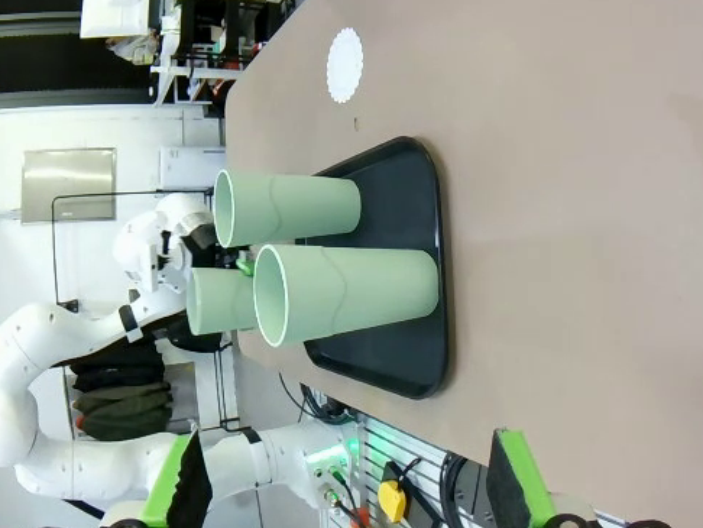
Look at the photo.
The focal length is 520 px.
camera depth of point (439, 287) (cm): 48.0
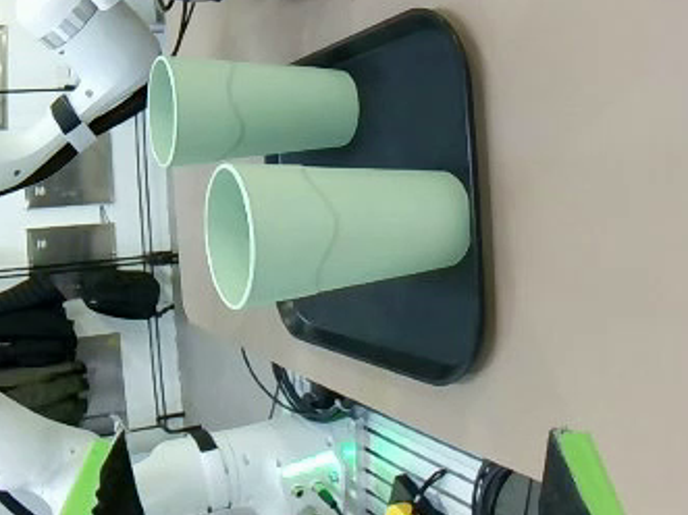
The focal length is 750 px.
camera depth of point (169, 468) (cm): 92.8
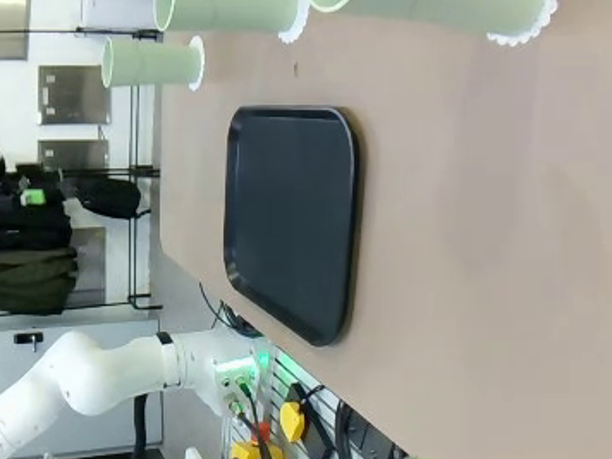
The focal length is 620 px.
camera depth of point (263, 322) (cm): 83.6
